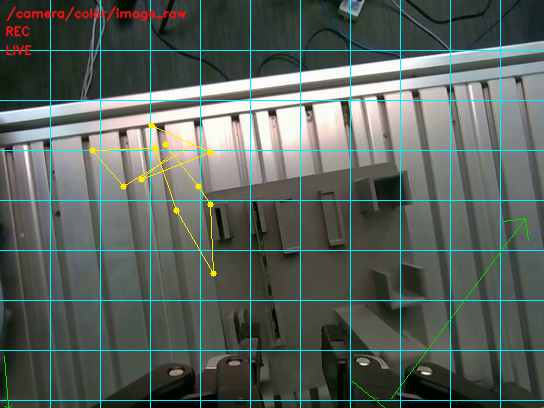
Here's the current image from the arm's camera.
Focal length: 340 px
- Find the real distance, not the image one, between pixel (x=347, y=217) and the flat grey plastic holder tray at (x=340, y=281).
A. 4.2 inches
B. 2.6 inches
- B.
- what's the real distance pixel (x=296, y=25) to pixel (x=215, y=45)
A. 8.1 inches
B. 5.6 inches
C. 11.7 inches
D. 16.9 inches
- C.
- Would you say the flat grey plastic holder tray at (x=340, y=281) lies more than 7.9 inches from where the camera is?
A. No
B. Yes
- B.
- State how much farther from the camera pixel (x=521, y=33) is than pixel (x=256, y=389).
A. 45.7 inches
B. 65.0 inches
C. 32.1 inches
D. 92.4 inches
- A.
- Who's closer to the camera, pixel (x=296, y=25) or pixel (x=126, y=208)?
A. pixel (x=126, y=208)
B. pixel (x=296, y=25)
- A.
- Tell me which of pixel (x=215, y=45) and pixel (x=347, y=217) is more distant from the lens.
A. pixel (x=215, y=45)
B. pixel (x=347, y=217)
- A.
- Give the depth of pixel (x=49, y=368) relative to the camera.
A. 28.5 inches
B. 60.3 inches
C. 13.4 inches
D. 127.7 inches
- C.
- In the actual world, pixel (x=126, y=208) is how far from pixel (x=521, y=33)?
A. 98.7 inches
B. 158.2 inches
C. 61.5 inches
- C.
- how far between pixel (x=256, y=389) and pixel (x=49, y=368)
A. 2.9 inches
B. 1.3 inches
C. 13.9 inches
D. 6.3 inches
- C.
